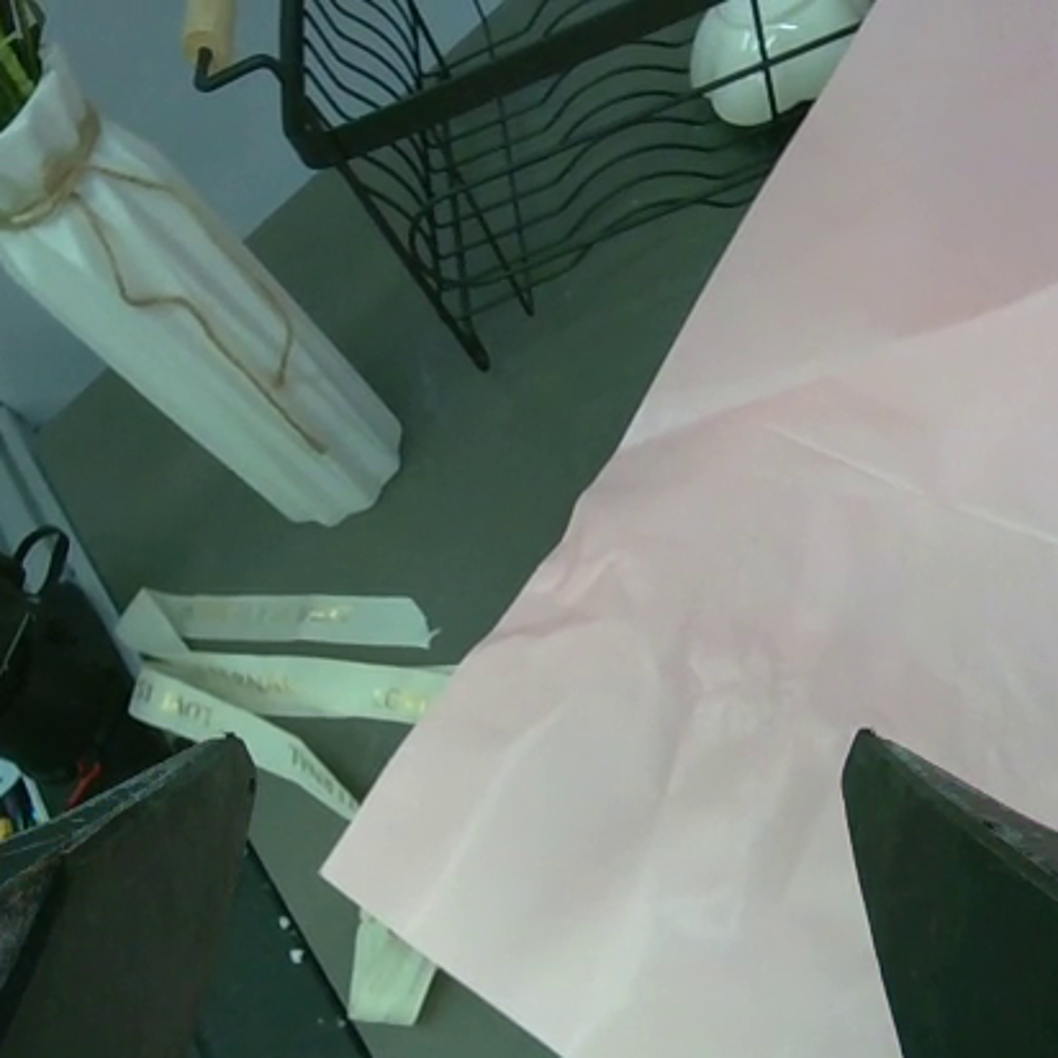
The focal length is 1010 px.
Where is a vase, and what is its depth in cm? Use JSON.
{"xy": [96, 227], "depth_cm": 37.6}
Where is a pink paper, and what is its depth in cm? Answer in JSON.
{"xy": [997, 471], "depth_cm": 41.1}
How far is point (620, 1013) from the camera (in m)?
0.38
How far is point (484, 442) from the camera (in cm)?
52.4
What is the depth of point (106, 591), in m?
0.59
